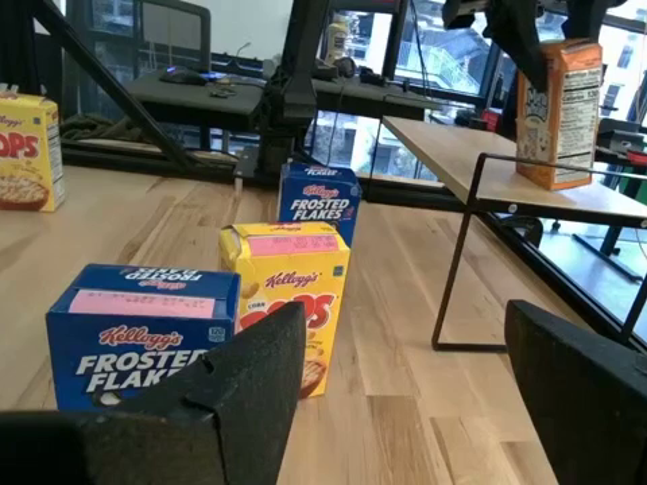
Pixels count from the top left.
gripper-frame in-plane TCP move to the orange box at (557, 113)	right by 152 mm, then up by 28 mm
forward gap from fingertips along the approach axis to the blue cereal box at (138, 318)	60 mm
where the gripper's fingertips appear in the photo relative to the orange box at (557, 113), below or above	below
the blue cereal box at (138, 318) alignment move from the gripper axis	left by 106 mm, then down by 36 mm
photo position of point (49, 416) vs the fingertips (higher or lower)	lower
